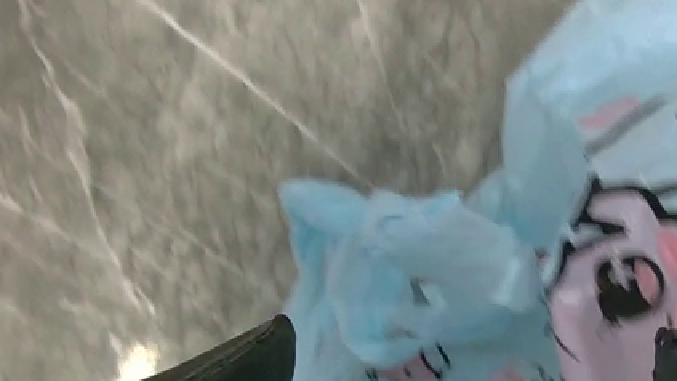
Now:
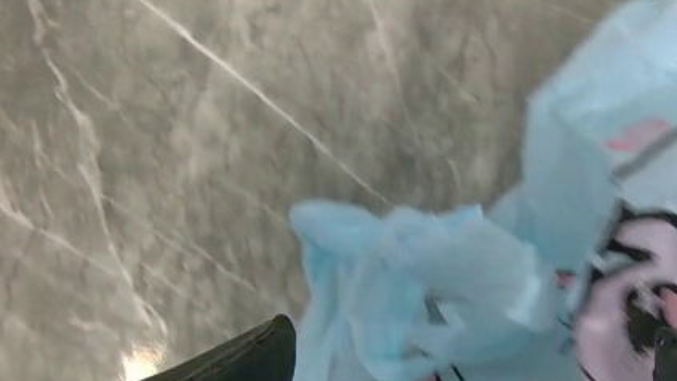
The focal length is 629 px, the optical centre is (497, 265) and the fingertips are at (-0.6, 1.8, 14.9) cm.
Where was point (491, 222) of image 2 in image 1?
[468, 208]
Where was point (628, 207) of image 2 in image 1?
[598, 180]
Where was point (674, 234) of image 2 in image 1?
[644, 207]
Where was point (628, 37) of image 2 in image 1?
[600, 17]
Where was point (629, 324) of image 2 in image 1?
[601, 295]
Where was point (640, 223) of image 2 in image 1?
[611, 196]
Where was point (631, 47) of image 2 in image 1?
[603, 26]
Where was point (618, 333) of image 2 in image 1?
[592, 305]
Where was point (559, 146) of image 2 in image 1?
[535, 125]
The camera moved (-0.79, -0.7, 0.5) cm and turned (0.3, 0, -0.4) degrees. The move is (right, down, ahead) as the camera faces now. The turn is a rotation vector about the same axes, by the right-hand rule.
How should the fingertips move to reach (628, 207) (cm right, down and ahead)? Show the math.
Match in image 1: (598, 180)
Lens distortion: small
Without the rotation = (598, 180) rotated by (-0.3, 0, 0.4) degrees = (599, 184)
Parallax in x = 599 - 628 = -29 px
Pixels from centre = 599 - 497 = 102 px
Depth = (focal length * move right - pixels from centre * move ahead) / parallax = (629 * (-0.79) - 102 * 0.5) / (-29) = (-496.91 - 51) / (-29) = -547.91 / (-29) = 18.9 cm
Right of the camera = (x - centre x) * depth / focal length = (628 - 497) * 18.9 / 629 = 3.9 cm
Down from the camera = (y - centre y) * depth / focal length = (207 - 265) * 18.9 / 629 = -1.7 cm
From the fingertips = (right, down, depth) - fingertips = (3.9, -1.7, 18.9) - (-0.6, 1.8, 14.9) = (4.5, -3.5, 4.0) cm
Would the fingertips close on that exact spot? no
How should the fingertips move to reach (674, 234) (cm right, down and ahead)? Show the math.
Match in image 1: (644, 207)
Lens distortion: small
Without the rotation = (644, 207) rotated by (-0.3, 0, 0.4) degrees = (644, 211)
Parallax in x = 644 - 674 = -30 px
Pixels from centre = 644 - 497 = 147 px
Depth = (focal length * move right - pixels from centre * move ahead) / parallax = (629 * (-0.79) - 147 * 0.5) / (-30) = (-496.91 - 73.5) / (-30) = -570.41 / (-30) = 19.0 cm
Right of the camera = (x - centre x) * depth / focal length = (674 - 497) * 19.0 / 629 = 5.3 cm
Down from the camera = (y - centre y) * depth / focal length = (234 - 265) * 19.0 / 629 = -0.9 cm
From the fingertips = (right, down, depth) - fingertips = (5.3, -0.9, 19.0) - (-0.6, 1.8, 14.9) = (5.9, -2.7, 4.1) cm
Would the fingertips close on that exact spot? no
